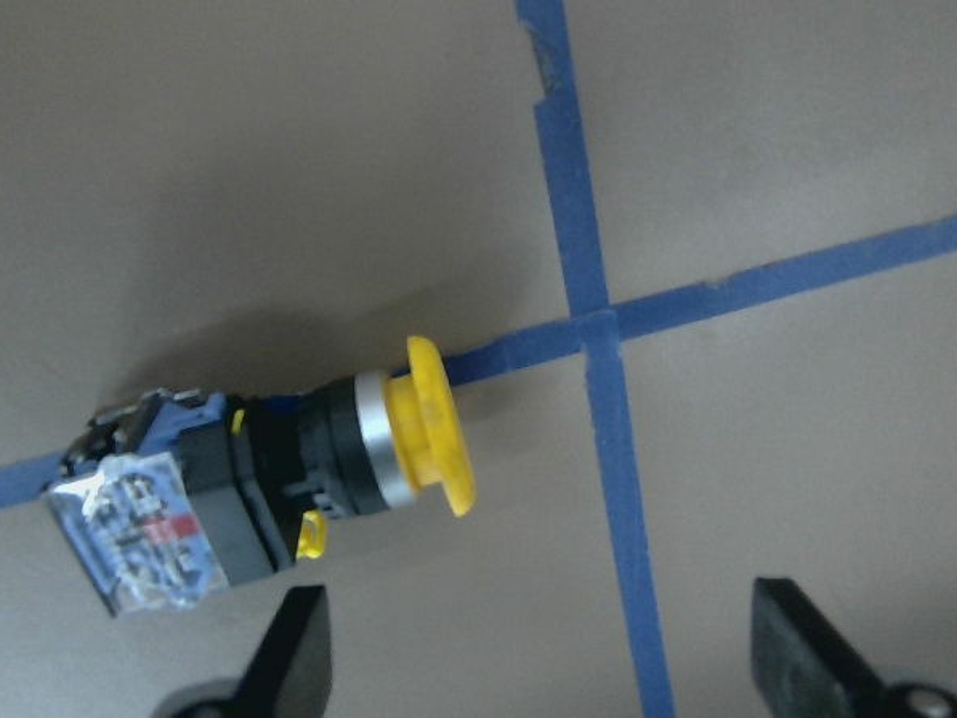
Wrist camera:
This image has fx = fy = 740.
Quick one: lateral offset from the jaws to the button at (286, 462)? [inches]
Left 2.0 inches
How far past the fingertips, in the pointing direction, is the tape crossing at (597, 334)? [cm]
~2.4 centimetres
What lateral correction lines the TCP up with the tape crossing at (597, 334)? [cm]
Right 1.6 centimetres
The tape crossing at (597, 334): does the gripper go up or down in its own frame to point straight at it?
Up
